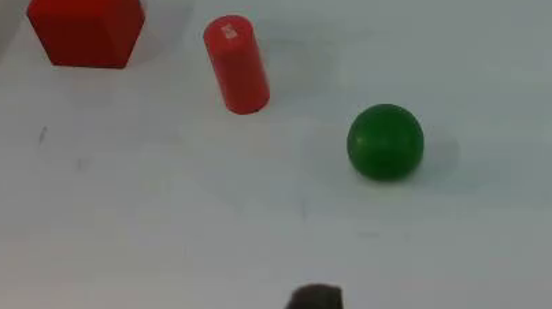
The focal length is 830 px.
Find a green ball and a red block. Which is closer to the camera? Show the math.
Green ball: at (384, 141), depth ≈ 45.2 cm
Red block: at (85, 14), depth ≈ 51.1 cm
Depths: 45.2 < 51.1
Closer: green ball
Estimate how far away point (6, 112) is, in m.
0.53
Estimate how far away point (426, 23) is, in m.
0.56
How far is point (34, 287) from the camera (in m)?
0.44
